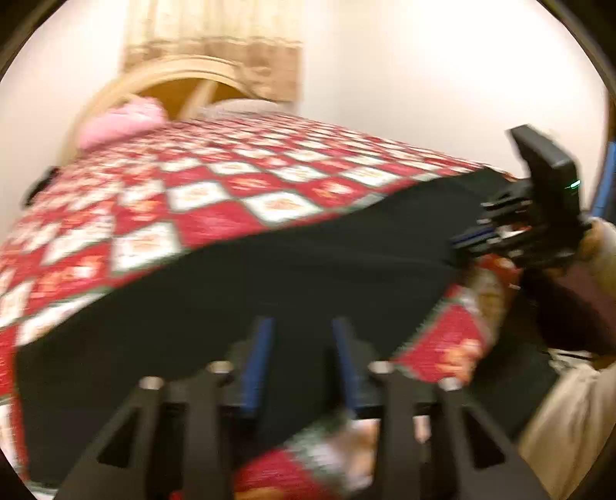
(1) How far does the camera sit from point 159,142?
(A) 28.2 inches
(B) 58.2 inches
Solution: A
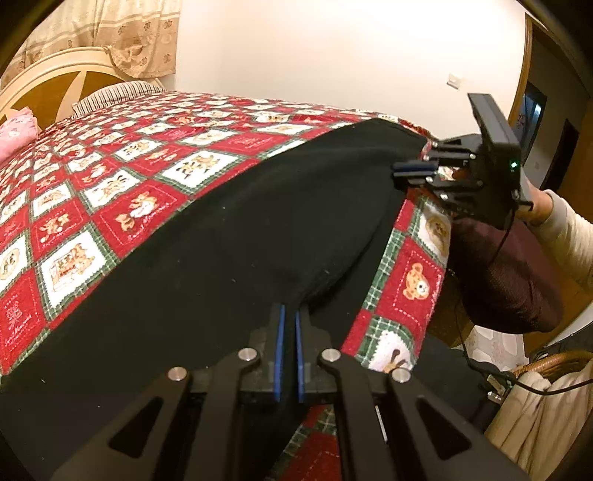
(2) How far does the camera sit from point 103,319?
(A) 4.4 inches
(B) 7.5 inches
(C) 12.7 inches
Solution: A
